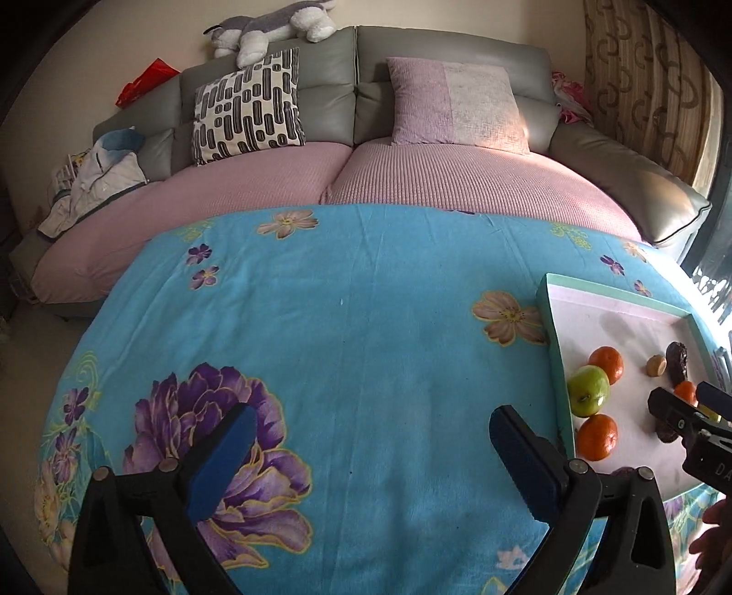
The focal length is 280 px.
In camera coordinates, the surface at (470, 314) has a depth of 0.256 metres.
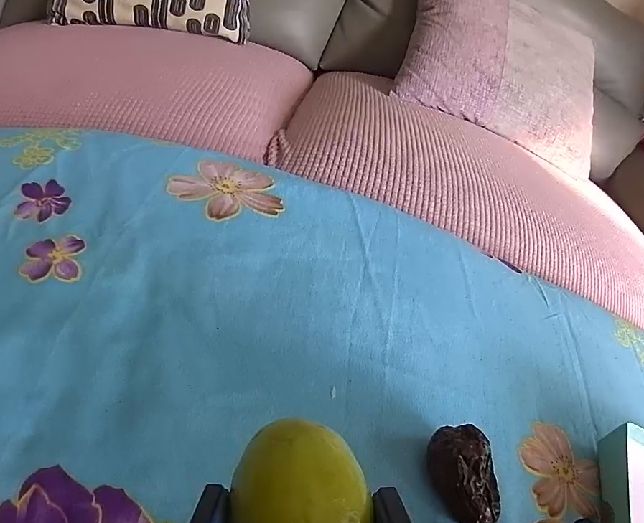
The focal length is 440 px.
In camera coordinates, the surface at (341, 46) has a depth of 0.857 metres.
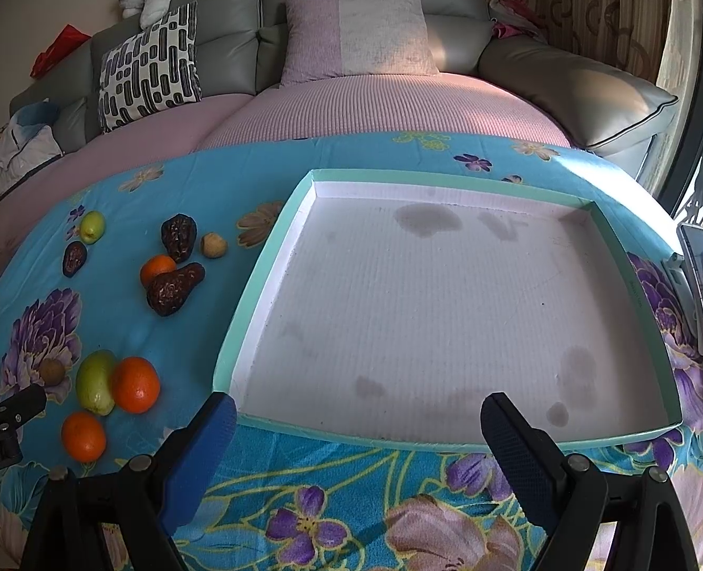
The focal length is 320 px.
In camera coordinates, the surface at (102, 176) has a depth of 0.511 metres.
